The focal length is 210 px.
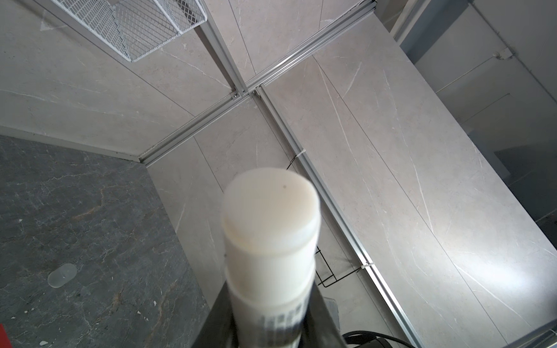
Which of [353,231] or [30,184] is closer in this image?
[30,184]

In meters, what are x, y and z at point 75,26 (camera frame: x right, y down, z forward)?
(-0.331, -0.223, 0.325)

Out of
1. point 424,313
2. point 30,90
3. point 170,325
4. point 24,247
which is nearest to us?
point 24,247

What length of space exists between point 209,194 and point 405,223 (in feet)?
2.087

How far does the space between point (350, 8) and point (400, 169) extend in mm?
531

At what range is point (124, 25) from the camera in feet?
1.009

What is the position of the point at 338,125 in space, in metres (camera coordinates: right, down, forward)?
(0.199, -0.153, 0.722)

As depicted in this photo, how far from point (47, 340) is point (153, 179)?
1.716 feet

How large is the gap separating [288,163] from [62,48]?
0.577 m

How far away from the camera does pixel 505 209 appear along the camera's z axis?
650 mm

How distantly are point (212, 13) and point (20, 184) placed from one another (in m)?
0.465

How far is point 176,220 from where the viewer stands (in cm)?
74.6

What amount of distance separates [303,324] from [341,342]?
0.041 feet

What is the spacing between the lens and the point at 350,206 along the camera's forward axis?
695 millimetres

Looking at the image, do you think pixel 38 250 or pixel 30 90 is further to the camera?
pixel 30 90

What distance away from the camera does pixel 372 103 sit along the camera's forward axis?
716 mm

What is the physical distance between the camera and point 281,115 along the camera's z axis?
2.344 feet

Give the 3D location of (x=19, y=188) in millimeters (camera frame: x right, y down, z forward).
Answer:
(-443, 24, 348)

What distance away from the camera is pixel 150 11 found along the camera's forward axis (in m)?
0.304

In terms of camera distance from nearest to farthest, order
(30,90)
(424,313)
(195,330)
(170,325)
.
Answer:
(30,90) < (170,325) < (195,330) < (424,313)

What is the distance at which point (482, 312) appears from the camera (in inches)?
24.96

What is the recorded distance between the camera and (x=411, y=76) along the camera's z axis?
27.96 inches

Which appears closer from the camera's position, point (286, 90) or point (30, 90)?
point (30, 90)
